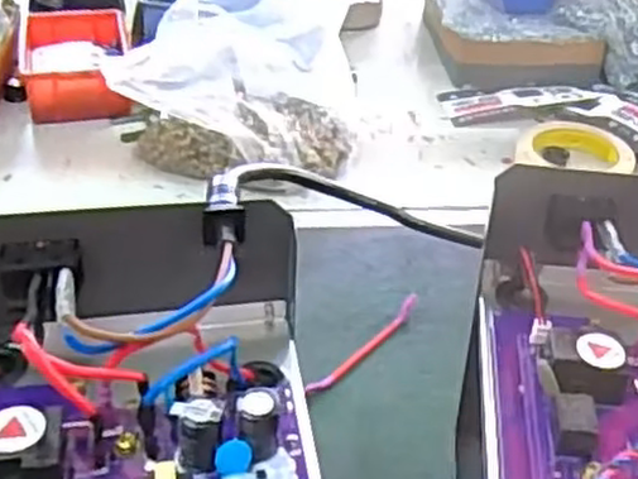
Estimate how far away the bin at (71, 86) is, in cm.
86.7
